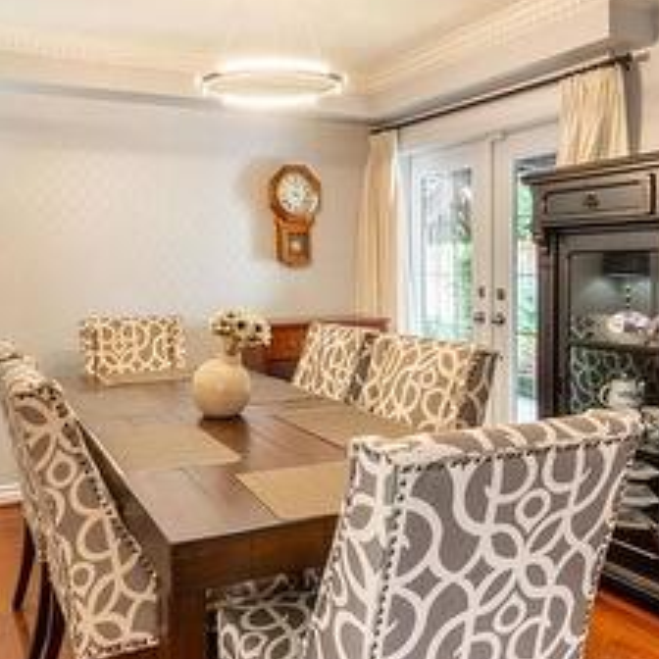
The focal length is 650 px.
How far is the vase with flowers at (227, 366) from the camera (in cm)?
216.2
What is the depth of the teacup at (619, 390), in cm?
246.3
